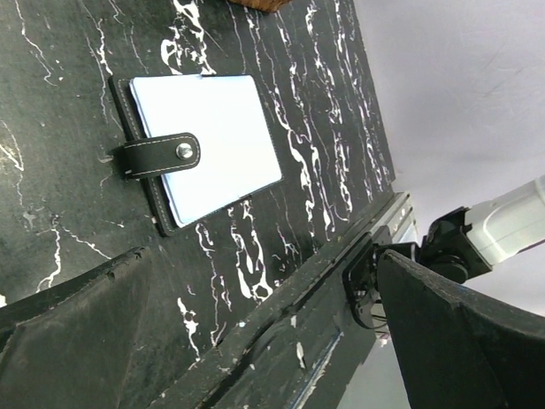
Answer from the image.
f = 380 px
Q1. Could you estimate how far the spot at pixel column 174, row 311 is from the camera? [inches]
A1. 9.5in

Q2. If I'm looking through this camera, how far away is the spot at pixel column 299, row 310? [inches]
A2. 14.8in

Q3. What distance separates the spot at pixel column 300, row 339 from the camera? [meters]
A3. 0.366m

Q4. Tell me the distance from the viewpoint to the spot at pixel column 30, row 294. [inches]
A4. 6.8in

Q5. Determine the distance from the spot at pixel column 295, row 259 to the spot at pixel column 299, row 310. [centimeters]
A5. 5.1cm

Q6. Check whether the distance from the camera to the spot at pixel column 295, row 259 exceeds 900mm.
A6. no

